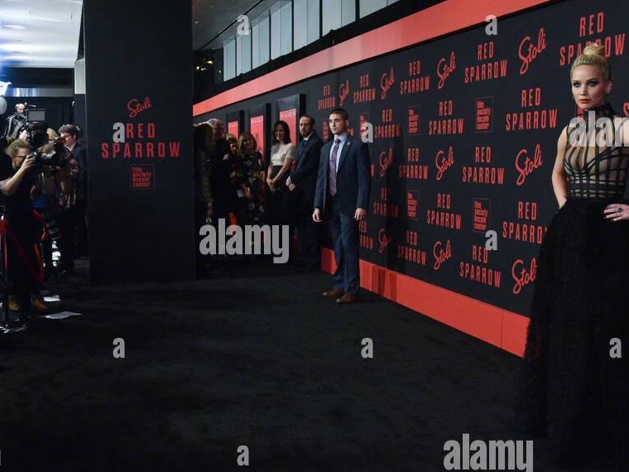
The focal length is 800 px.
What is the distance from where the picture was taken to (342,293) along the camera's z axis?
303 inches

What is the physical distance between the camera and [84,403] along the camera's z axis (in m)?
4.13

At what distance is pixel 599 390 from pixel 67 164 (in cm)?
530

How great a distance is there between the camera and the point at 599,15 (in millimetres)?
4689

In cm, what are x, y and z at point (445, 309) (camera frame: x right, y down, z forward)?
(104, 59, 648)

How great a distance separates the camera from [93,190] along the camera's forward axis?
26.3 ft

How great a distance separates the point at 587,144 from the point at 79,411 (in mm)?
2732

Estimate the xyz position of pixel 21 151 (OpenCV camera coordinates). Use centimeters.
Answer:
(-229, -67, 612)

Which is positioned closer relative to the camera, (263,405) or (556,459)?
(556,459)

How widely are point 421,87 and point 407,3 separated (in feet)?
2.52

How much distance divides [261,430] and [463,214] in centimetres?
302

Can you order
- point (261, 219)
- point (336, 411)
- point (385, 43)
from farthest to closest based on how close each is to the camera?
point (261, 219)
point (385, 43)
point (336, 411)

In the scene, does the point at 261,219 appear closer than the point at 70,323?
No

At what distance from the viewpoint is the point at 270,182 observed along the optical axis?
9735mm

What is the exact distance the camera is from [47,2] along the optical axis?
11971 mm

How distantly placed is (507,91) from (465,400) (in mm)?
2311

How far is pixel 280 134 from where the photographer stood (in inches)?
388

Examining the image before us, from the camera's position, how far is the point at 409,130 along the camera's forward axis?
7.23 m

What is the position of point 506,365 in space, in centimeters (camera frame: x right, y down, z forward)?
(121, 83, 516)

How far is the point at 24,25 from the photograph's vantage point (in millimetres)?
14151

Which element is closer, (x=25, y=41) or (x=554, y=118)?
(x=554, y=118)

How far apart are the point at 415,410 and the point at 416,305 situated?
285 centimetres

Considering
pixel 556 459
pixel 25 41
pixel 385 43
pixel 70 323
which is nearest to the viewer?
pixel 556 459
